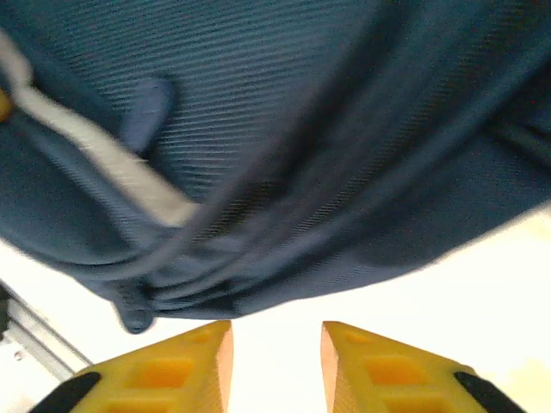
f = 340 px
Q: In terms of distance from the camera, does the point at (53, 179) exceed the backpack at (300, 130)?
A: yes
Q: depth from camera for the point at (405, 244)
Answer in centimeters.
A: ~11.3cm
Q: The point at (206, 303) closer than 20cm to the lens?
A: yes
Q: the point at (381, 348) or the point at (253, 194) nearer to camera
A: the point at (381, 348)
